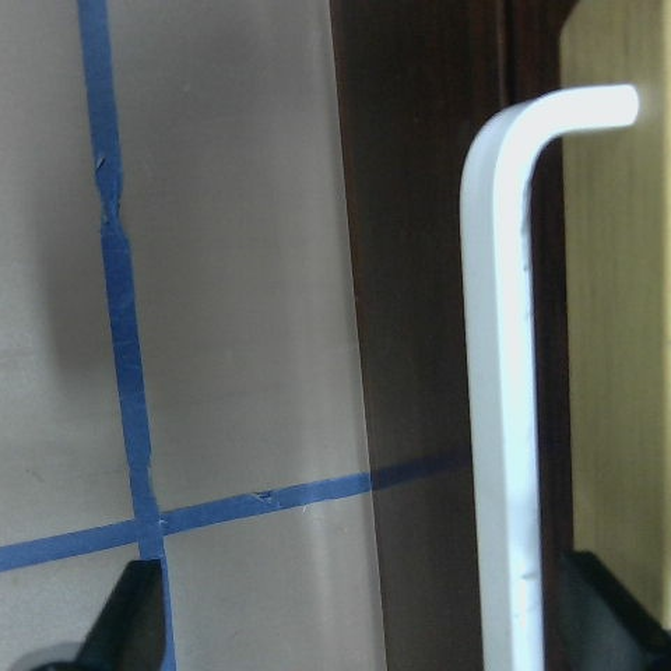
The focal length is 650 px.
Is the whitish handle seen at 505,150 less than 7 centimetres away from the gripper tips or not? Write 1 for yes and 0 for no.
0
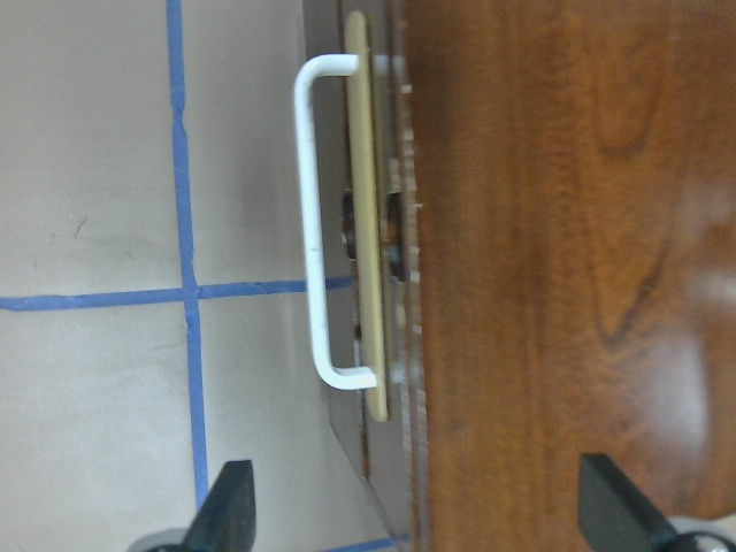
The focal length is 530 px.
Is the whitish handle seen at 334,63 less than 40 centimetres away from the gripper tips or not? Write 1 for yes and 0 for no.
1
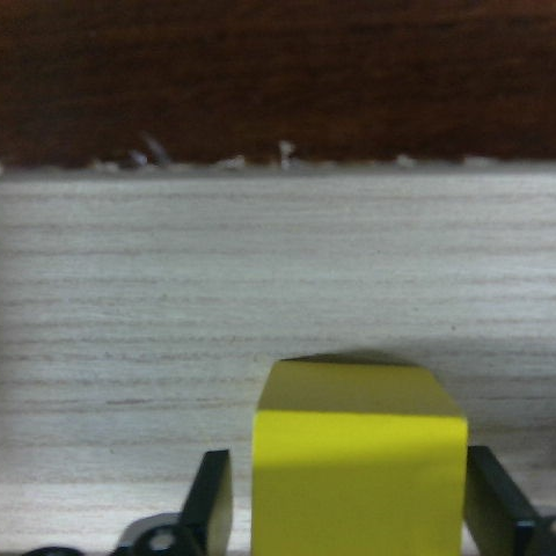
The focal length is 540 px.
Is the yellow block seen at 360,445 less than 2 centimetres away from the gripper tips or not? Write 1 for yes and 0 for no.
0
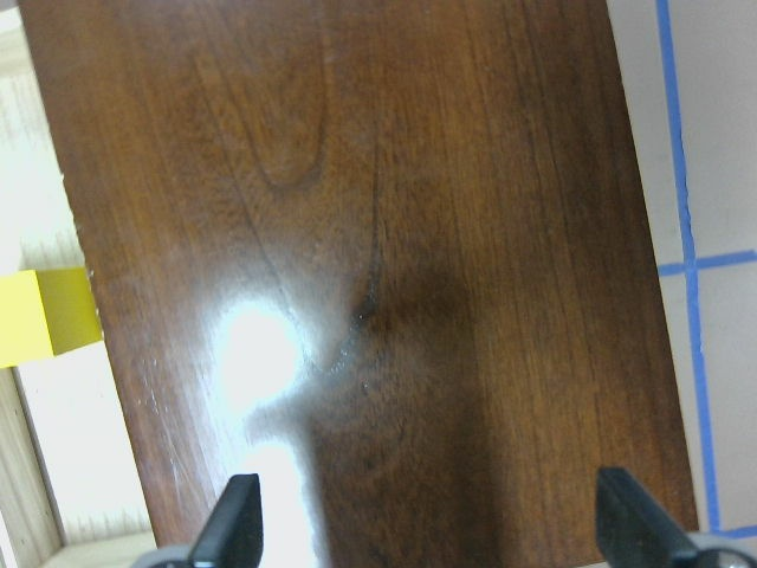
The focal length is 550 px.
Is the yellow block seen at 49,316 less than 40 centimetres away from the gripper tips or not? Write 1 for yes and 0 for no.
1
